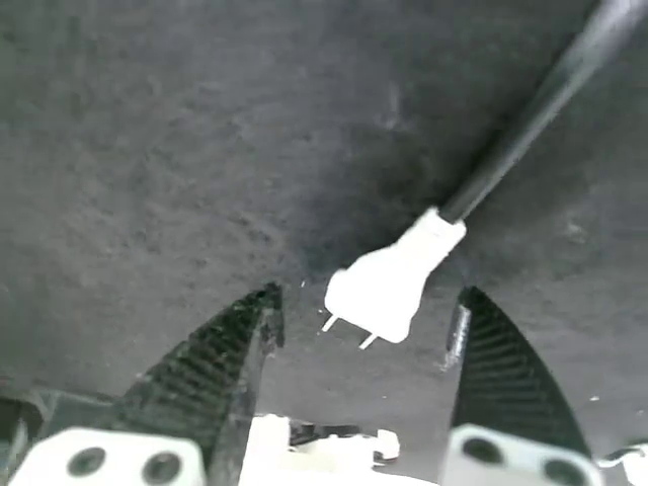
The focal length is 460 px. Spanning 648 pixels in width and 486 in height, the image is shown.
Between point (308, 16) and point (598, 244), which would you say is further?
point (598, 244)

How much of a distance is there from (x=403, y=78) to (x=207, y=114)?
38 millimetres

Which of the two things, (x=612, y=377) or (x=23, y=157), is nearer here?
(x=23, y=157)

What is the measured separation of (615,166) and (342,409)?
0.177 m

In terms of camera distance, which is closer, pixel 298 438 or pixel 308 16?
pixel 308 16

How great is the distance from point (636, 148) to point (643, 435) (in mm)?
205

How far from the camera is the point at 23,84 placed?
86mm

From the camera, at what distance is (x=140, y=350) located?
188mm

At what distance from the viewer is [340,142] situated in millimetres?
92

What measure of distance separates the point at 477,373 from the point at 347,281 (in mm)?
38

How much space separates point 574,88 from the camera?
0.079m

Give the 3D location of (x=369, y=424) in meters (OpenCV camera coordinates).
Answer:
(0.027, 0.101, 0.247)

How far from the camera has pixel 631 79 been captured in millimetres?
77

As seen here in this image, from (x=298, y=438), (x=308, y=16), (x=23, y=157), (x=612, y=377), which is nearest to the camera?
(x=308, y=16)

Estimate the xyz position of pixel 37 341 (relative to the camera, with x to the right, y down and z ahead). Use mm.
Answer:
(-114, 43, 187)

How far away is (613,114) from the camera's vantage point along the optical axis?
8.2 centimetres

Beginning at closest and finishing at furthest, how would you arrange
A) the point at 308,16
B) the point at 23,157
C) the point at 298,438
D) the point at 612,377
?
the point at 308,16, the point at 23,157, the point at 612,377, the point at 298,438

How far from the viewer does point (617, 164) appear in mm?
91

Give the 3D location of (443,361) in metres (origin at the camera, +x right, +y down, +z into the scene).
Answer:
(0.047, 0.047, 0.173)

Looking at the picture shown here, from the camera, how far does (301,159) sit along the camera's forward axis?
3.79 inches

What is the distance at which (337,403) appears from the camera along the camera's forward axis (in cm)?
22.3

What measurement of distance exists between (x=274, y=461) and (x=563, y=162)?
0.212 m

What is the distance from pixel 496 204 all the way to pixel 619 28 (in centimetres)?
4.1
